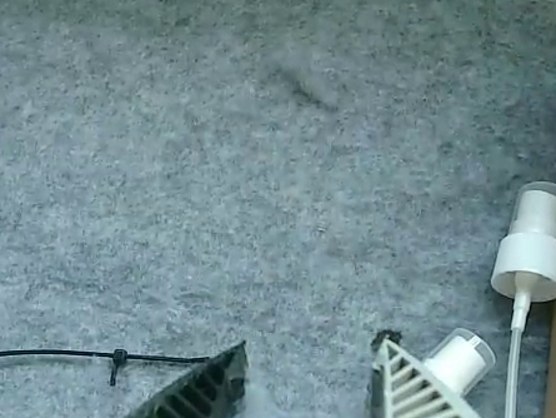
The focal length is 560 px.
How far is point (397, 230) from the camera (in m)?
0.224
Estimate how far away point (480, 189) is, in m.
0.227
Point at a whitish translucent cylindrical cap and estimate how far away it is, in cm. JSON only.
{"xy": [464, 358], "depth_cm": 18.9}
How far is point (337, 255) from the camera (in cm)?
22.3
